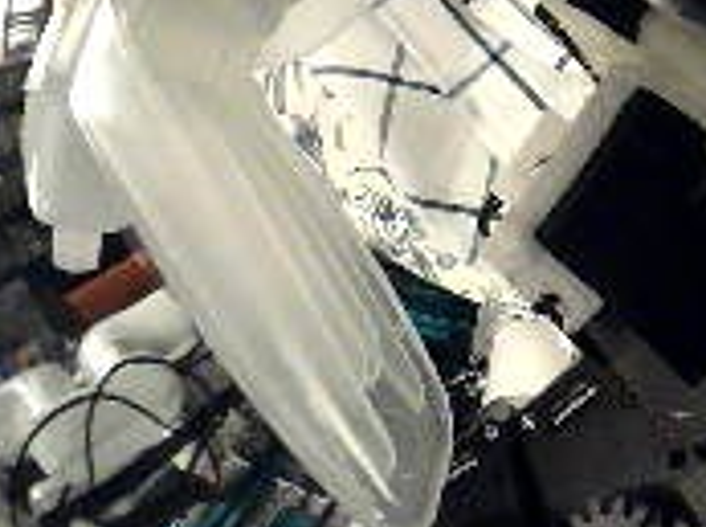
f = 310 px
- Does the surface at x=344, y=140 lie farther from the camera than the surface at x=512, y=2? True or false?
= true
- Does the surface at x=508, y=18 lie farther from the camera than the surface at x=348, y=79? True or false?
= false
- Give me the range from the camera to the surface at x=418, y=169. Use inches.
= 5.5
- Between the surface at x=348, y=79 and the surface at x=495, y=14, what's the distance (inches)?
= 3.1
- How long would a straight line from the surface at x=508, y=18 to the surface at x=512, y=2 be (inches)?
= 0.4
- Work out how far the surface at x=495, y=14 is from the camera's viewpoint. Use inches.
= 4.0
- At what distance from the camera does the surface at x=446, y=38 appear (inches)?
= 4.5
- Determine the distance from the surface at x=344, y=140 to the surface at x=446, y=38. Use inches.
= 7.3
